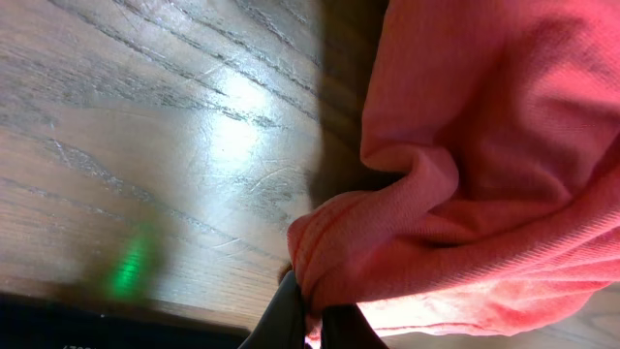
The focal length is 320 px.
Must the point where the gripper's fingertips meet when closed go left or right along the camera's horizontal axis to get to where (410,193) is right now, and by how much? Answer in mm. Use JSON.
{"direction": "right", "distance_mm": 30}

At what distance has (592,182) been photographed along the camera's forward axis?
0.094 m

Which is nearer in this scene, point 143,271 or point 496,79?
point 496,79

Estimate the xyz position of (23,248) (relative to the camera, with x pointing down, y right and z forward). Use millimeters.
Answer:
(35, -138, 149)

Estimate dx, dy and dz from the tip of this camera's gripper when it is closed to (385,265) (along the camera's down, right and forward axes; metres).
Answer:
(-0.008, 0.022, -0.006)

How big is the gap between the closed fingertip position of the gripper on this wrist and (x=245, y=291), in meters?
0.114

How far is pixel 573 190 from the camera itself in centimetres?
9.5

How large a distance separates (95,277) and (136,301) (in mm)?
35

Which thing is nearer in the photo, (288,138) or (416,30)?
(416,30)

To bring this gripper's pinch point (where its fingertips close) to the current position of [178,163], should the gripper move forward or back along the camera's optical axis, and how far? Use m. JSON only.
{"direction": "forward", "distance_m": 0.018}

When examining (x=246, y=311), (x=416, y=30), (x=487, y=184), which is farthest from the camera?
(x=246, y=311)

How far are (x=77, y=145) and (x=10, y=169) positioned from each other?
0.098 feet

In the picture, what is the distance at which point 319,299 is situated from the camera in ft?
0.257

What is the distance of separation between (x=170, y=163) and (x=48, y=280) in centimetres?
12.8

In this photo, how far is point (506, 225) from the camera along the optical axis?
0.095 metres

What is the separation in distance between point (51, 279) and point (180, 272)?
71mm

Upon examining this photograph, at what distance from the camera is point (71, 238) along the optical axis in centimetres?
14.5

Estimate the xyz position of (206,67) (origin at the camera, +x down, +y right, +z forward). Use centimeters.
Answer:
(-3.0, -2.9, 8.7)

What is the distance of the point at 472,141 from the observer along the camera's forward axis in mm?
97

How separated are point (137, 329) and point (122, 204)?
0.462 ft

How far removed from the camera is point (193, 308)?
0.690 feet

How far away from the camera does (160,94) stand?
0.093 metres

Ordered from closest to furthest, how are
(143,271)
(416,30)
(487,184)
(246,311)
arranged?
(416,30) < (487,184) < (143,271) < (246,311)

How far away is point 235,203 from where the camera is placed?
132 millimetres

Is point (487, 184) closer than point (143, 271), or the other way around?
point (487, 184)

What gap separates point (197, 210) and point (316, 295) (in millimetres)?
75

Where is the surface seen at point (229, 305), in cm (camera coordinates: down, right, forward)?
(8.7, -5.5, 21.0)
